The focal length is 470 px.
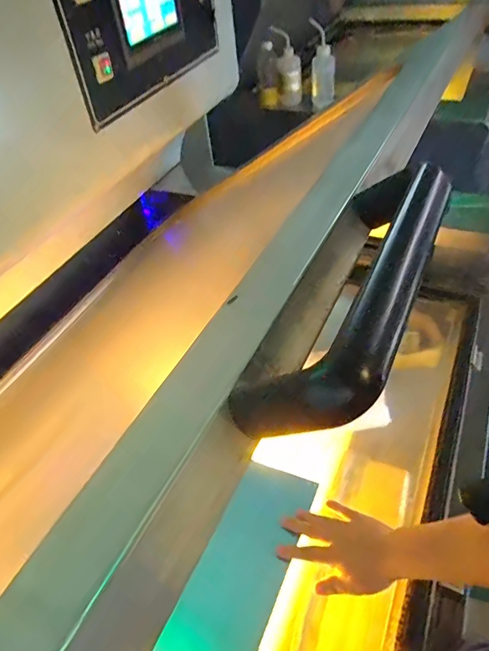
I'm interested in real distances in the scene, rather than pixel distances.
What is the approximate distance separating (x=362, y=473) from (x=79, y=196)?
795mm

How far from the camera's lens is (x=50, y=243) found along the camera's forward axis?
103.3cm

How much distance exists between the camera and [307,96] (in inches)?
55.85

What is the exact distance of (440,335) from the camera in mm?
986

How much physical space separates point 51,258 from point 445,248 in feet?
2.789

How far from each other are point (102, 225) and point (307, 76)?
31.59 inches

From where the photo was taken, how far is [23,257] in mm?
1031

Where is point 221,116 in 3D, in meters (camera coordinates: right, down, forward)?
(-0.081, -0.733, 1.637)

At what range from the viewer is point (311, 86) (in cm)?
138.6

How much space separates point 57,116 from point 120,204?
19.9 centimetres

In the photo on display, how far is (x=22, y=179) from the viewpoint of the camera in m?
0.959

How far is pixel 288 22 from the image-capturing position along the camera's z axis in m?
1.269

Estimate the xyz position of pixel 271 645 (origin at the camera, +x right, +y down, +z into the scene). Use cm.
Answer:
(4.0, 46.6, 68.0)

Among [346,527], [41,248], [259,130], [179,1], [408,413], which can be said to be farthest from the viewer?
[259,130]

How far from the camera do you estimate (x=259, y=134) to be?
1.626 meters

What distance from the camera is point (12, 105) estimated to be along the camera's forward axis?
878 millimetres

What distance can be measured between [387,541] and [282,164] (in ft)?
2.089

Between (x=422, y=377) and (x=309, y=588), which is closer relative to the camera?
(x=309, y=588)

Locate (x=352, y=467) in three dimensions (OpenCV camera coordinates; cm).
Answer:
(20.2, 26.7, 87.8)

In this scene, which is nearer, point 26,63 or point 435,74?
point 435,74

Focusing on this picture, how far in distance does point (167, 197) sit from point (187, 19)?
395 mm

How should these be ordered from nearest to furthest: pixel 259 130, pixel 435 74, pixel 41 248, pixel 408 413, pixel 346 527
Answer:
pixel 435 74, pixel 346 527, pixel 408 413, pixel 41 248, pixel 259 130
